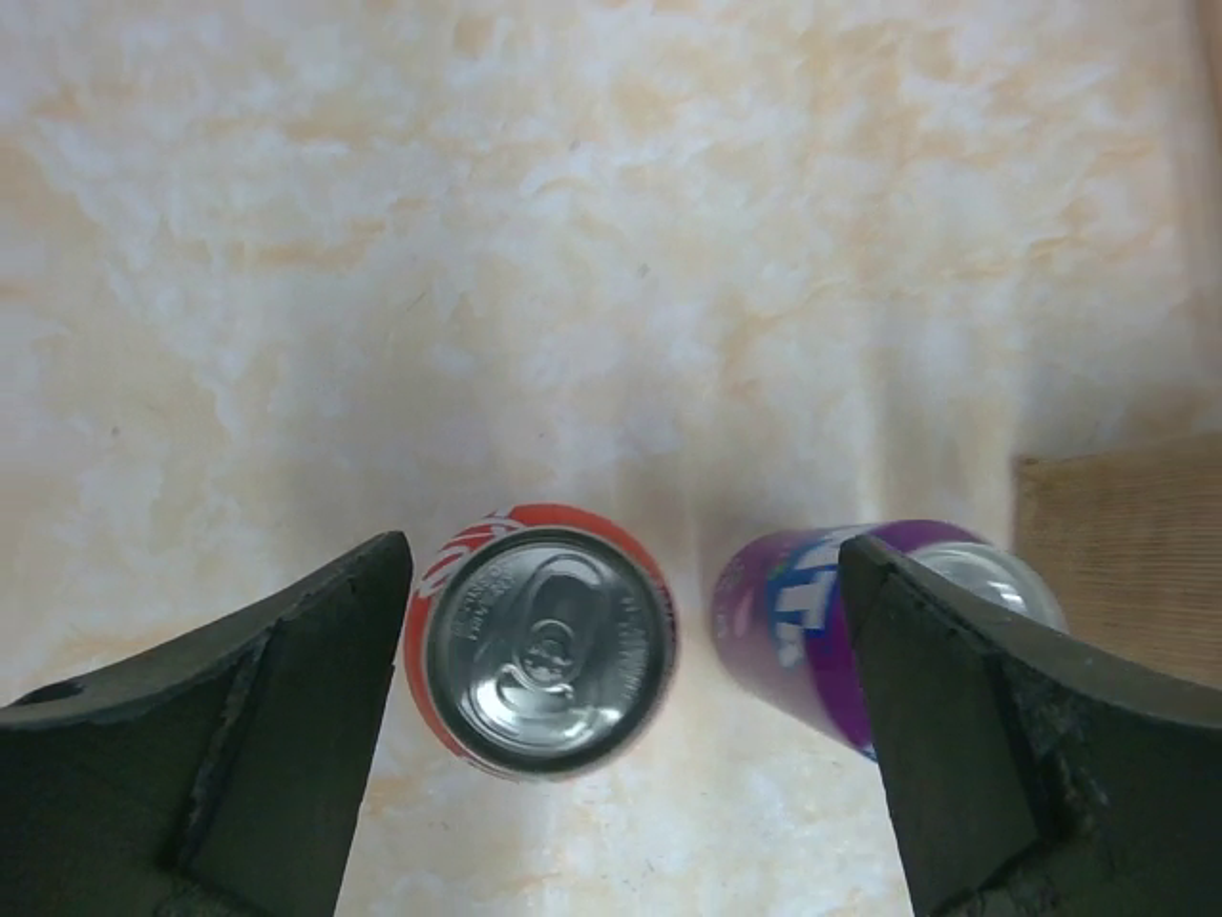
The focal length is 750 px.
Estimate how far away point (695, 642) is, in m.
0.283
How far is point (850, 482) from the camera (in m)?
0.301
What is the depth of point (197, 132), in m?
0.278
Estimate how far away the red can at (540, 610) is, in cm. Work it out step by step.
True span ≈ 6.0 cm
Edges: (540, 505), (540, 778)
Span in the image = 778 - 505 = 273 px
Distance = focal length · true span / span in the image = 750 · 6.0 / 273 = 16.5 cm
